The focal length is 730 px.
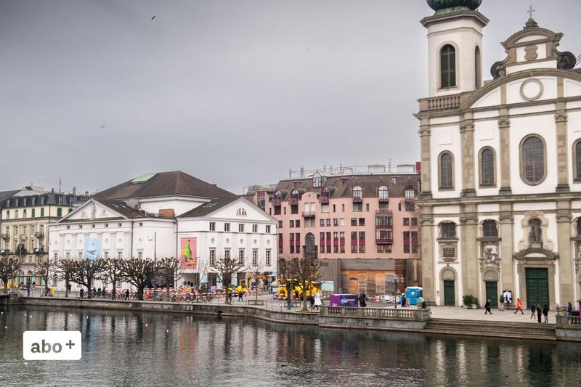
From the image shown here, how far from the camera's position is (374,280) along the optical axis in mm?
77625

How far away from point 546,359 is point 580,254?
59.7 feet

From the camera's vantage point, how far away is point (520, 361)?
3716 cm

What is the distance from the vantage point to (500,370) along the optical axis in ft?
113

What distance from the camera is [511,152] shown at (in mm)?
57062

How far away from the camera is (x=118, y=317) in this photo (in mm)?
62125

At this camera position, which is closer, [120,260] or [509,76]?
[509,76]

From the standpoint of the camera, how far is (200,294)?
7425 cm

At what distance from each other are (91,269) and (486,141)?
44.4 metres

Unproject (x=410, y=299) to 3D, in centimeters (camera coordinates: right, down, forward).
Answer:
(1016, 896, 6147)

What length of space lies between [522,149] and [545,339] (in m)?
18.0

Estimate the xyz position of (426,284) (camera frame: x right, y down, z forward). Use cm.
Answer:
(1111, 741, 5934)

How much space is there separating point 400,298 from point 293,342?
21.0 m

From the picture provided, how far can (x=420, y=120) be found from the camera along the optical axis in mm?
61250

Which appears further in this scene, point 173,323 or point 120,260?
point 120,260

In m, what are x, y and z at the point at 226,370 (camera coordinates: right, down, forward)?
(-3.12, 8.70, 35.69)

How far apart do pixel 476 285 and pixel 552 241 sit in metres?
6.72

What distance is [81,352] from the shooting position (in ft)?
137

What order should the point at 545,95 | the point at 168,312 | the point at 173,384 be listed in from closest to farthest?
the point at 173,384
the point at 545,95
the point at 168,312

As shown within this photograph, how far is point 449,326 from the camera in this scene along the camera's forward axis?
4797 centimetres

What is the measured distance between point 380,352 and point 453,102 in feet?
88.4

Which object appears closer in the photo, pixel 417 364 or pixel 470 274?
pixel 417 364

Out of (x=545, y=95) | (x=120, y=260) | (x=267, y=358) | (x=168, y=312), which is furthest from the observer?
(x=120, y=260)
